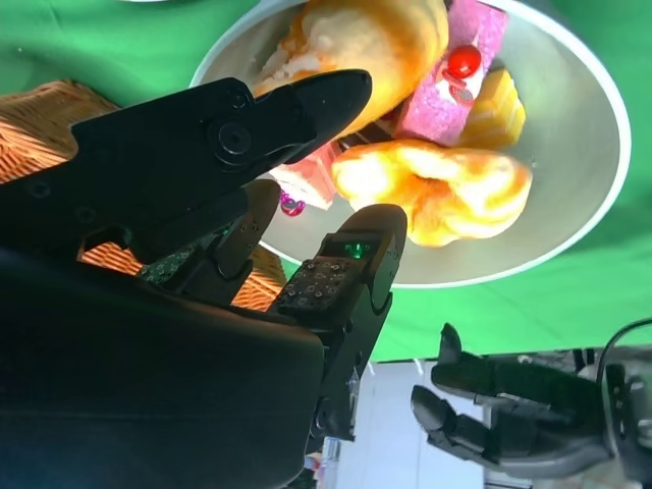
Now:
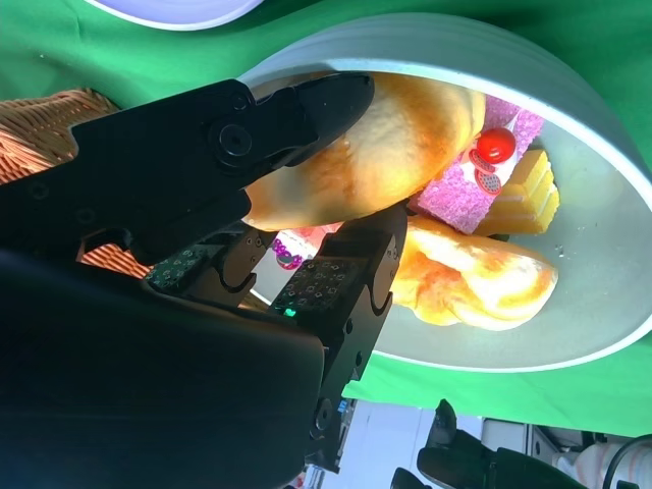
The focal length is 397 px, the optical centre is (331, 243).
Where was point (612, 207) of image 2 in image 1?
[571, 109]
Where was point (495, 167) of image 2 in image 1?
[466, 82]
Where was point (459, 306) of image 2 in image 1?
[451, 219]
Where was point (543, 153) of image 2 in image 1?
[505, 72]
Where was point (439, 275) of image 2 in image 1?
[429, 196]
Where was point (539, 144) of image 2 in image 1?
[500, 63]
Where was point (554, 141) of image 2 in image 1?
[514, 59]
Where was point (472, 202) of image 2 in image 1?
[450, 117]
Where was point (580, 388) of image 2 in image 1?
[567, 306]
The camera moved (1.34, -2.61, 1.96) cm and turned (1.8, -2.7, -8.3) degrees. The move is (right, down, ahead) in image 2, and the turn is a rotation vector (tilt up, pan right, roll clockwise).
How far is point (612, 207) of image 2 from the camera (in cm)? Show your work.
Match in image 1: (571, 109)
Lens distortion: small
Corrected for the turn = (571, 109) rotated by (-1.8, 2.7, 8.3) degrees = (612, 157)
Parallax in y = 157 - 207 = -50 px
Pixels from centre = 157 - 243 = -86 px
Depth = (focal length × move down - pixels from centre × move ahead) / parallax = (397 × (-2.61) - (-86) × 1.96) / (-50) = (-1036.17 - (-168.56)) / (-50) = -867.61 / (-50) = 17.4 cm
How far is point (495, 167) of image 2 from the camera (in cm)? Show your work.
Match in image 1: (466, 82)
Lens distortion: small
Corrected for the turn = (466, 82) rotated by (-1.8, 2.7, 8.3) degrees = (507, 116)
Parallax in y = 116 - 167 = -51 px
Pixels from centre = 116 - 243 = -127 px
Depth = (focal length × move down - pixels from centre × move ahead) / parallax = (397 × (-2.61) - (-127) × 1.96) / (-51) = (-1036.17 - (-248.92)) / (-51) = -787.25 / (-51) = 15.4 cm
